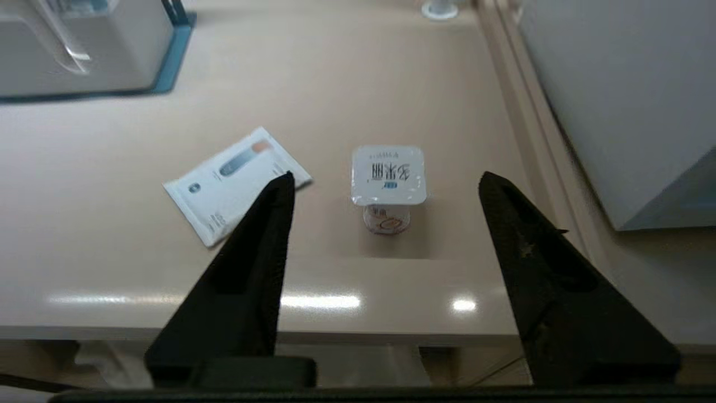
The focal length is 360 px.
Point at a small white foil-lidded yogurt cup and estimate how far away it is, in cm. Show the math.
Position in the image: (389, 165)
Edge pixels: (389, 145), (389, 234)
Span in pixels = 234 − 145 = 89 px
True span ≈ 8.2 cm
Depth = focal length × true span ÷ span in pixels = 360 × 8.2 ÷ 89 = 33.2 cm
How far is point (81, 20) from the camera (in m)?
0.400
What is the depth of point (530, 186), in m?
0.373
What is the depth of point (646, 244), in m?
0.337
